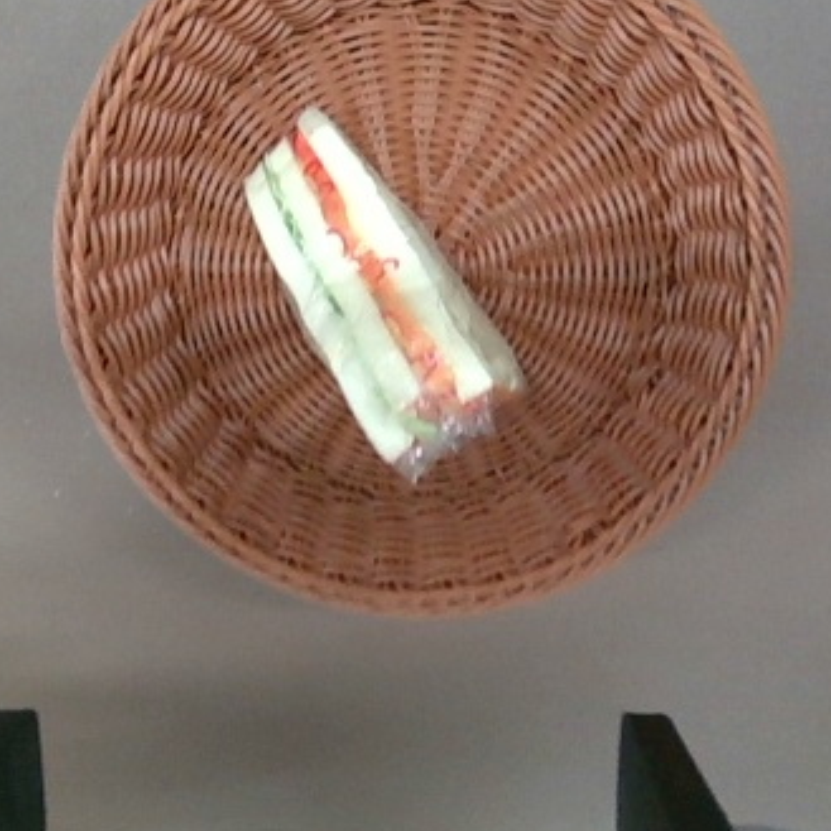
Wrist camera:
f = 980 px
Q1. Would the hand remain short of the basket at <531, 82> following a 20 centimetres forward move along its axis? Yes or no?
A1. Yes.

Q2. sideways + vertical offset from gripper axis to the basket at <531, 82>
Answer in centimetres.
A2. right 6.4 and up 14.7

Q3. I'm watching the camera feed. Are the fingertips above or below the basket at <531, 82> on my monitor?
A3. Below.

